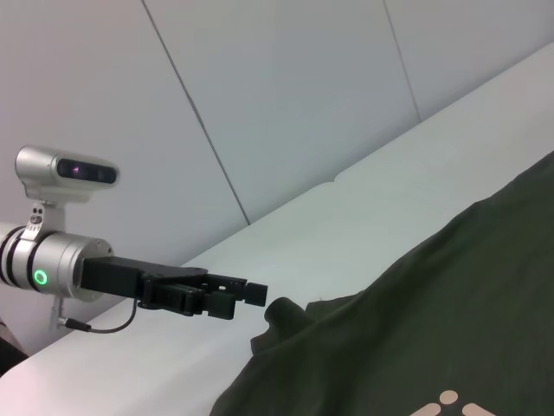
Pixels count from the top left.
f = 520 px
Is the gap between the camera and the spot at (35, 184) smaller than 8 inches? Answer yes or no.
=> No.
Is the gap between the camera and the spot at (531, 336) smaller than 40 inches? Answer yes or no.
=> Yes.
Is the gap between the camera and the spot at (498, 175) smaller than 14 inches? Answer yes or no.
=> No.
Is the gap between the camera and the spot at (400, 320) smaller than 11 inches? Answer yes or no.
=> No.
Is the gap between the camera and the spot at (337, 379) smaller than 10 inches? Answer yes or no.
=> No.
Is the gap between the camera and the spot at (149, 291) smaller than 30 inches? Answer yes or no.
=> Yes.
